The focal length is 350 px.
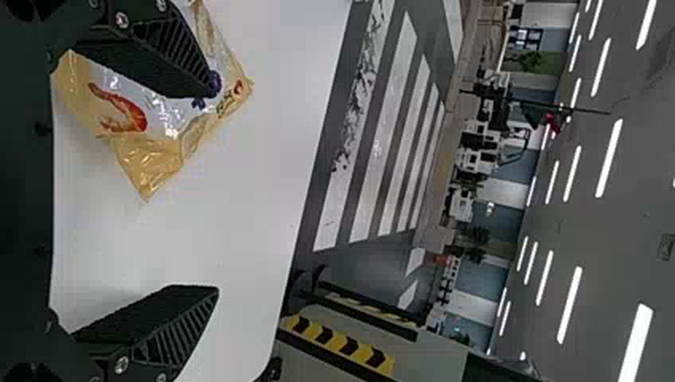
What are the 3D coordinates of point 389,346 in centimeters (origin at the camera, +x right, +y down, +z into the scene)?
(32.4, 109.8, 241.2)

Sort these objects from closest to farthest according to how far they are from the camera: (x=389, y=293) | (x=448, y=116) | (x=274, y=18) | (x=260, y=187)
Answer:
(x=274, y=18) → (x=260, y=187) → (x=389, y=293) → (x=448, y=116)

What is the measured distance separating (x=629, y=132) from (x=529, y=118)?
1.448 meters

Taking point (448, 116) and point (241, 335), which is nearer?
point (241, 335)

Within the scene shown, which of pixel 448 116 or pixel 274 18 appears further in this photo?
pixel 448 116

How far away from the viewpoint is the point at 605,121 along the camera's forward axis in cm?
613.7

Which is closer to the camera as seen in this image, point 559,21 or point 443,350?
point 443,350

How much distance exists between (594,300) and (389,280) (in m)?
2.760

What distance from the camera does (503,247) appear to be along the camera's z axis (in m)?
13.712

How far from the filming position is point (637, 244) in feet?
12.410

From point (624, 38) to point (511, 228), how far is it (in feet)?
28.567

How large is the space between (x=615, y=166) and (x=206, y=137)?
633.6cm

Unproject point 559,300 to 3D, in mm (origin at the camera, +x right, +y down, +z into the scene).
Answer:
(3865, 1975, 6121)

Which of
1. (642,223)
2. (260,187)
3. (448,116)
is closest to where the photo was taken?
(260,187)

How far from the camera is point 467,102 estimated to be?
21.251ft

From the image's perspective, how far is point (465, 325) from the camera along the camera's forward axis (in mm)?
13735

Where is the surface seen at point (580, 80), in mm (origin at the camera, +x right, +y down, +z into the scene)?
(6356, -2929, 9181)

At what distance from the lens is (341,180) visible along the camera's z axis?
109.33 inches

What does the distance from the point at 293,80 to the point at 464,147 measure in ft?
29.381

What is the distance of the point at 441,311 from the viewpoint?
42.101 feet

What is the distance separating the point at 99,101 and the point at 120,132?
0.033 metres

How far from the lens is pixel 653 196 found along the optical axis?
12.215ft

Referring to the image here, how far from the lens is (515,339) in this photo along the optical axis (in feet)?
29.483
